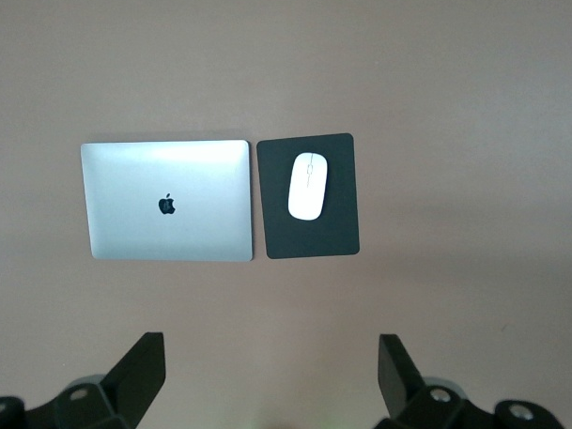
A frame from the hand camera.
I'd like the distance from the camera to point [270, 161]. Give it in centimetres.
62.5 centimetres.
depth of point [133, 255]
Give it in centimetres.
67.3 centimetres.
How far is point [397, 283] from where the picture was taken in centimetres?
63.4 centimetres.
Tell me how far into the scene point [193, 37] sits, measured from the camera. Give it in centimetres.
60.7 centimetres.
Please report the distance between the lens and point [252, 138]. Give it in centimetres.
62.2 centimetres.
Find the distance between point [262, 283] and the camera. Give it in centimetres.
66.1 centimetres.
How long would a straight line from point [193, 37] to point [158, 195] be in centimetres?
27.5 centimetres.
